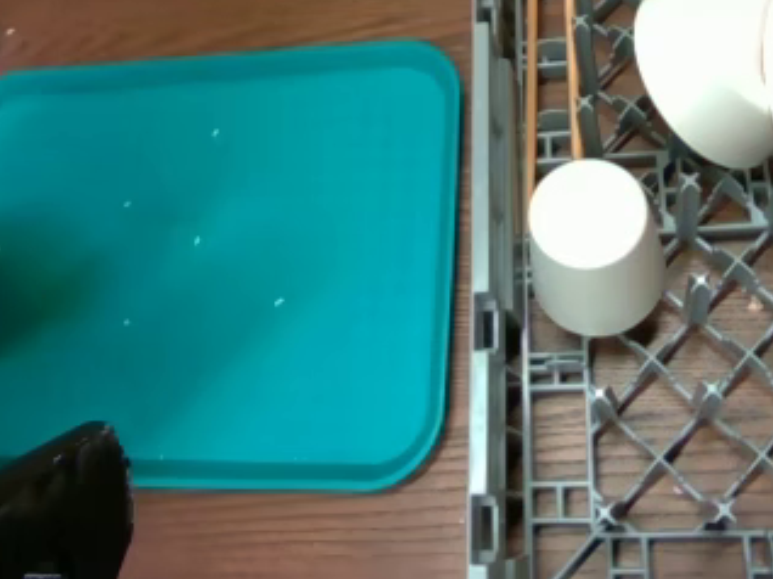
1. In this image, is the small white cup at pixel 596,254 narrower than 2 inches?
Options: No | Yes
No
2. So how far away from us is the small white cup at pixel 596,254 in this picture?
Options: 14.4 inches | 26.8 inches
14.4 inches
